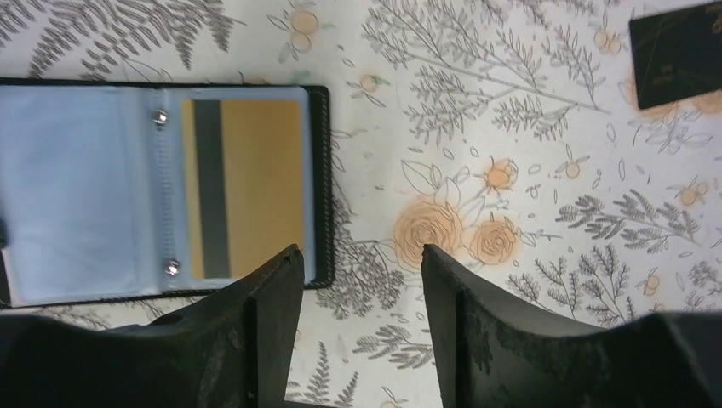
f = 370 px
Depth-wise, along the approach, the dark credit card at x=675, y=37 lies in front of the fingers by 14 cm.
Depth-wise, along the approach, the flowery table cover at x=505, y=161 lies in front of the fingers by 7 cm.
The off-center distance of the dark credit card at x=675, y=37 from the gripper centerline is 19 cm to the right.
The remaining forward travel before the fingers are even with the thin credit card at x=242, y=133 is 6 cm.
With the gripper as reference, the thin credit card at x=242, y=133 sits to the left.
